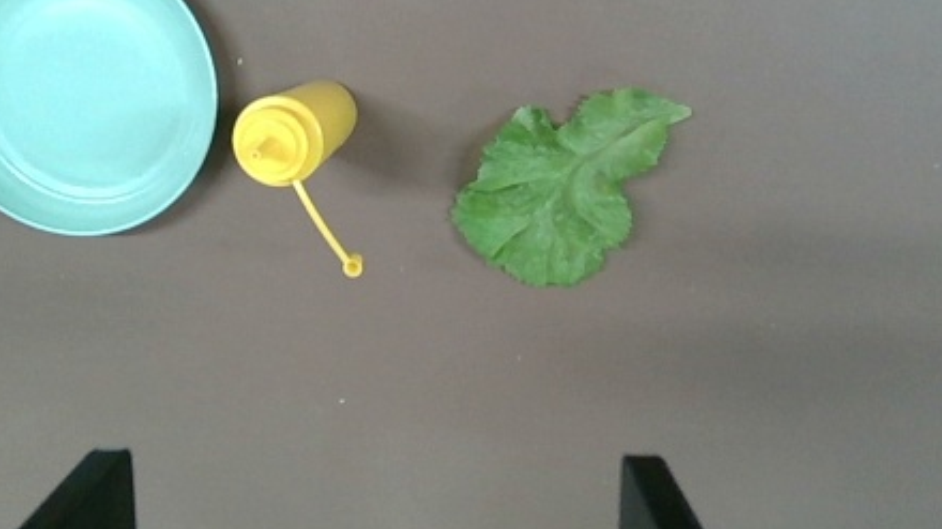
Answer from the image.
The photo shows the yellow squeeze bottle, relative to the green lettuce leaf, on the left.
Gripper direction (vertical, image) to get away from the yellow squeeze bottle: down.
